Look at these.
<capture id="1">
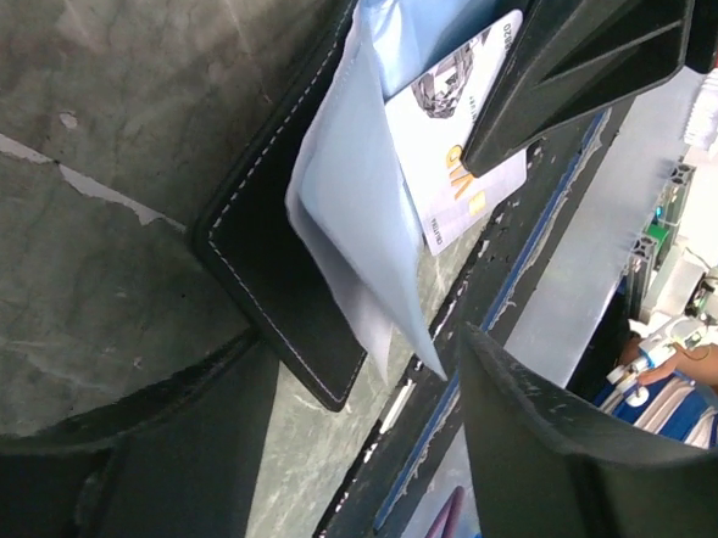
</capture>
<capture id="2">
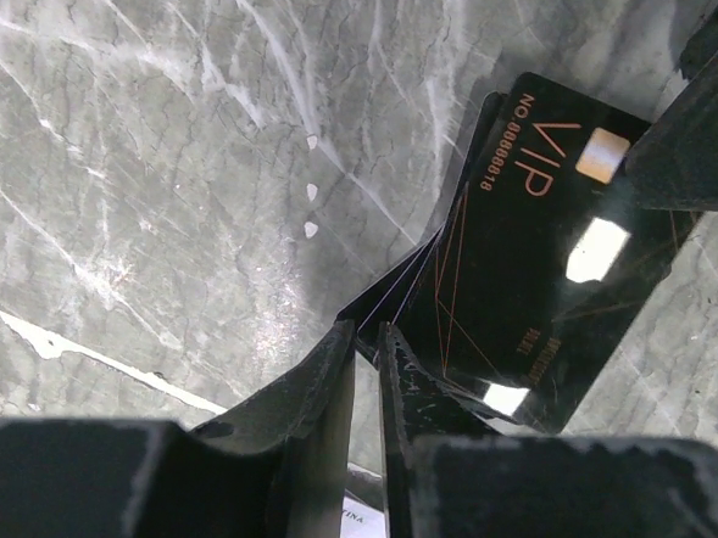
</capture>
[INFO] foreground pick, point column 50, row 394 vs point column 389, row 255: Point column 389, row 255.
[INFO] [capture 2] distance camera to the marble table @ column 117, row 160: 5.7 inches.
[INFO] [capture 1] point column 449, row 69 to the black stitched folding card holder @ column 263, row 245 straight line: 3.1 inches.
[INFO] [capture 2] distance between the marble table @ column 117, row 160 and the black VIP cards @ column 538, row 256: 4.5 inches.
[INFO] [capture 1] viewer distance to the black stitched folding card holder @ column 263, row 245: 5.0 inches.
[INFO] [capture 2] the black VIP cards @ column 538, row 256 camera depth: 5.4 inches.
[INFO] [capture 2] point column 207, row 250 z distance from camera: 6.0 inches.
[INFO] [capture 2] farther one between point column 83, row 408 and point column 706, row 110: Point column 83, row 408.
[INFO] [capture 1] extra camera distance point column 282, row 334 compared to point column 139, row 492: 3.0 inches.
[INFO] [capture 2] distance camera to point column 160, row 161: 5.7 inches.
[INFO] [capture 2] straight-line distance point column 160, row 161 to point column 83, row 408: 3.5 inches.
